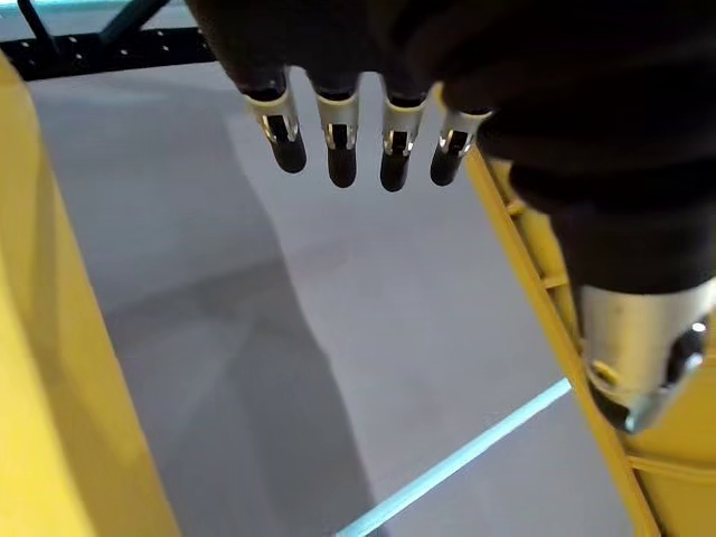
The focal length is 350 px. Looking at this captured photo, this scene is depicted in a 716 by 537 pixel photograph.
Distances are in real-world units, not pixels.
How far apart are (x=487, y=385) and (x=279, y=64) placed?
30.67 inches

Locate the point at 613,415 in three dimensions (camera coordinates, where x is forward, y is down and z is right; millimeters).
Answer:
(183, 66, 129)

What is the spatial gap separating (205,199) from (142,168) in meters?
0.132

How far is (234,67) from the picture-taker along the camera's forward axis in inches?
3.58

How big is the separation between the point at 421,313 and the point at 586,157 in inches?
28.00

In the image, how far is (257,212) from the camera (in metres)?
0.726

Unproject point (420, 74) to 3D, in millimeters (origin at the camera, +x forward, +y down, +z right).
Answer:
(72, -44, 11)

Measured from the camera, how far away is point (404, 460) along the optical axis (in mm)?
680

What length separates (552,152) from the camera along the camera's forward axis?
65 mm

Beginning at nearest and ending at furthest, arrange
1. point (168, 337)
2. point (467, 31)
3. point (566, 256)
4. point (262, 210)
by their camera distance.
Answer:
point (467, 31), point (566, 256), point (168, 337), point (262, 210)

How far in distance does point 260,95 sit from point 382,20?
5.6cm

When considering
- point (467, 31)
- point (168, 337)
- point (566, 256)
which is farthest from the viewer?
point (168, 337)

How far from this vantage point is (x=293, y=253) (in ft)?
2.373

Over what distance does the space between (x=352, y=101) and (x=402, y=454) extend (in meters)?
0.678

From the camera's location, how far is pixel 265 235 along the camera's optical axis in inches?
28.30

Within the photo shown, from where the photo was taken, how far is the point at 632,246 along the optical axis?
0.239ft

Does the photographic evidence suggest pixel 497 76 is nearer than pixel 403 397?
Yes

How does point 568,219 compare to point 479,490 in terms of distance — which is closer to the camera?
point 568,219

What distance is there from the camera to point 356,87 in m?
0.122

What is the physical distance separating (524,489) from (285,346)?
56.5 centimetres

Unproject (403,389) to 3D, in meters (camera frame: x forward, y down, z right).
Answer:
(0.714, 0.207, 0.076)

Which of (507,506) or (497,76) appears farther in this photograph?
(507,506)

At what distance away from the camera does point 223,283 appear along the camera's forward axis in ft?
2.240
